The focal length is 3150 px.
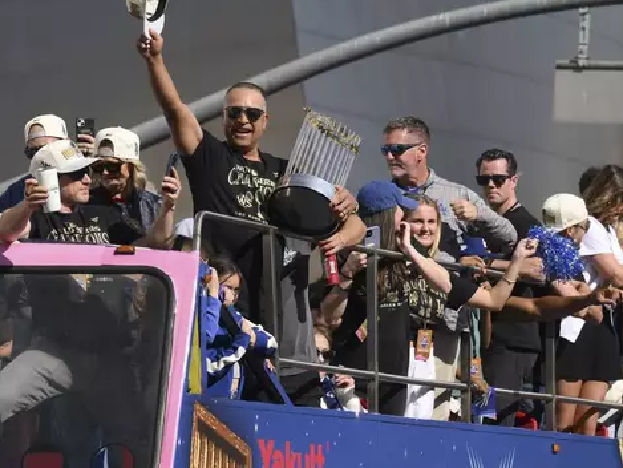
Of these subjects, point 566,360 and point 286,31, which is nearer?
point 566,360

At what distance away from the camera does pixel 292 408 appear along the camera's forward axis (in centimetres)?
1260

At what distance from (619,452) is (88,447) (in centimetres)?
608

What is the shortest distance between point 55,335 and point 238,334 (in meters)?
0.89

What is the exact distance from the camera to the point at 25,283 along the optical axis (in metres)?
12.3

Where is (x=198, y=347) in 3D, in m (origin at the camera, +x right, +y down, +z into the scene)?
(-0.43, 0.44, 12.10)

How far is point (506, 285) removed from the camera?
625 inches

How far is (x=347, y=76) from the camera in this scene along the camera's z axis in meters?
48.2

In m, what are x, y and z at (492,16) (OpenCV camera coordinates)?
(1.78, -2.14, 31.06)

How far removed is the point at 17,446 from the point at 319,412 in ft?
5.06

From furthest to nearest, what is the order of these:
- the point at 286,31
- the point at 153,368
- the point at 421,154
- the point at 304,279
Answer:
the point at 286,31
the point at 421,154
the point at 304,279
the point at 153,368

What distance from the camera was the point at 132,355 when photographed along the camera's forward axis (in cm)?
1202

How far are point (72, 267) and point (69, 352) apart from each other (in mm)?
379

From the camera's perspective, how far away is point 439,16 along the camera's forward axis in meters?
30.9

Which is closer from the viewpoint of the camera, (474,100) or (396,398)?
(396,398)

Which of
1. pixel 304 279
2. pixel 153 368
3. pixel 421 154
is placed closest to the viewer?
pixel 153 368

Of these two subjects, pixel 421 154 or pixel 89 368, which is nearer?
pixel 89 368

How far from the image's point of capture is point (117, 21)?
48633 mm

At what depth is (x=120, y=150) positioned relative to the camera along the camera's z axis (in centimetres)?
1480

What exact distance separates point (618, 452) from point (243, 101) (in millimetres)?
3790

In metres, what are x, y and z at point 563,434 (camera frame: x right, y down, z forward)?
(1.31, 1.04, 16.41)

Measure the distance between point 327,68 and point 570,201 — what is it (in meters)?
14.7

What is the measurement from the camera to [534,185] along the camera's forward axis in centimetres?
5484
